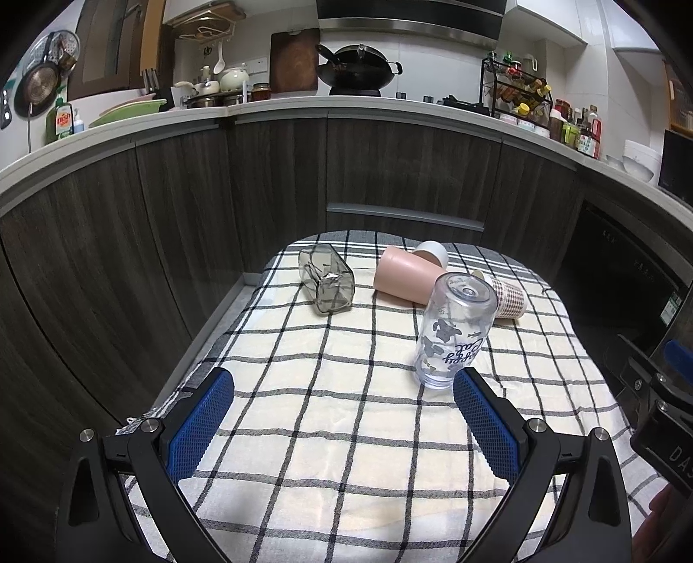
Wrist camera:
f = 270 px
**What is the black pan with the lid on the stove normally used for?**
It's normally used for cooking food.

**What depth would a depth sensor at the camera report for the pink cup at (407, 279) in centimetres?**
37.7 cm

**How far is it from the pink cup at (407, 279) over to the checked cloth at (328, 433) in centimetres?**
23.8 cm

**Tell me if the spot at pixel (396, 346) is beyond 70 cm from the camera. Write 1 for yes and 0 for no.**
0

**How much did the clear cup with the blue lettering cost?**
I can't tell its price from here.

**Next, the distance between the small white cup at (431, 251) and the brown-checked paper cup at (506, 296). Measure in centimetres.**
14.1 cm

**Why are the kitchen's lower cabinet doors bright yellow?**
They're dark, not yellow.

